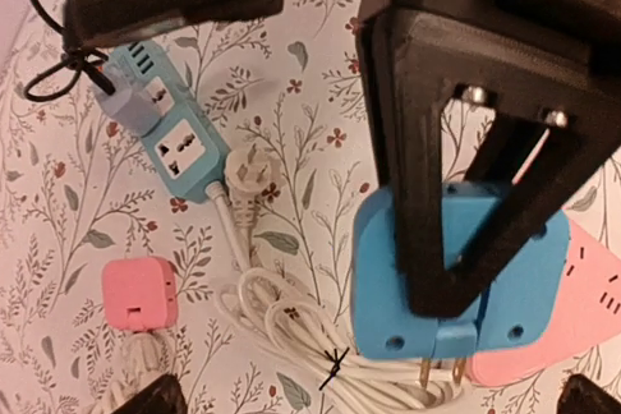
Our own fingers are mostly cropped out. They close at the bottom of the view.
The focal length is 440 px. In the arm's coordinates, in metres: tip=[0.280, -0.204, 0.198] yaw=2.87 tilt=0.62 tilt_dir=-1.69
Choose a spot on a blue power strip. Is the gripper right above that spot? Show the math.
Blue power strip: pixel (509, 317)
Spot straight below the gripper: (384, 370)
Offset right in the picture: about 0.039 m
Offset up in the picture: about 0.016 m
Picture right, in the arm's axes = (cos(yaw), sin(yaw)) = (cos(2.87), sin(2.87)) = (-0.963, 0.268)
Picture up, in the arm's axes = (-sin(yaw), cos(yaw)) = (-0.268, -0.963)
Move = offset right * picture right + offset up * picture up = 0.039 * (-0.963, 0.268) + 0.016 * (-0.268, -0.963) = (-0.042, -0.005) m
New position = tip + move = (0.280, -0.204) + (-0.042, -0.005) = (0.238, -0.209) m
Distance to move = sqrt((-0.042)^2 + (-0.005)^2) = 0.042 m
Lined up (within 0.02 m)? 0.042 >= 0.02, so no
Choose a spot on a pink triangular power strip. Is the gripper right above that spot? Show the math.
Pink triangular power strip: pixel (602, 300)
Spot straight below the gripper: (384, 370)
Offset right in the picture: about 0.125 m
Offset up in the picture: about 0.006 m
Picture right, in the arm's axes = (cos(yaw), sin(yaw)) = (cos(2.87), sin(2.87)) = (-0.963, 0.268)
Picture up, in the arm's axes = (-sin(yaw), cos(yaw)) = (-0.268, -0.963)
Move = offset right * picture right + offset up * picture up = 0.125 * (-0.963, 0.268) + 0.006 * (-0.268, -0.963) = (-0.122, 0.028) m
New position = tip + move = (0.280, -0.204) + (-0.122, 0.028) = (0.158, -0.176) m
Distance to move = sqrt((-0.122)^2 + 0.028^2) = 0.125 m
Lined up (within 0.02 m)? 0.125 >= 0.02, so no
